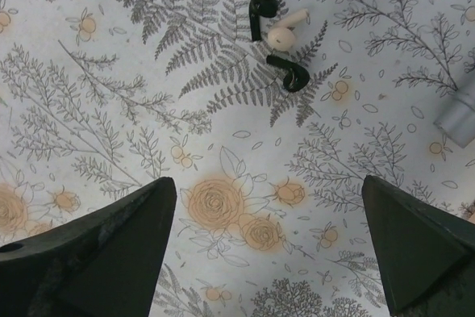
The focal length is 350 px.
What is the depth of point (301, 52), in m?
0.233
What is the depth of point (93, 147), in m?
0.257
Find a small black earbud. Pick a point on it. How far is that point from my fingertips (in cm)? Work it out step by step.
Where the fingertips would meet: at (268, 184), depth ≈ 14.9 cm
Small black earbud: at (263, 7), depth ≈ 21.8 cm
Forward = object depth - fingertip depth = 21.8 - 14.9 = 6.9 cm
Right of the fingertips ≈ -0.4 cm
Down from the fingertips ≈ -10.2 cm
Straight-line distance = √(forward² + right² + down²) = √(6.9² + (-0.4)² + (-10.2)²) = 12.3 cm
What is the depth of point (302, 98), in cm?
23.9
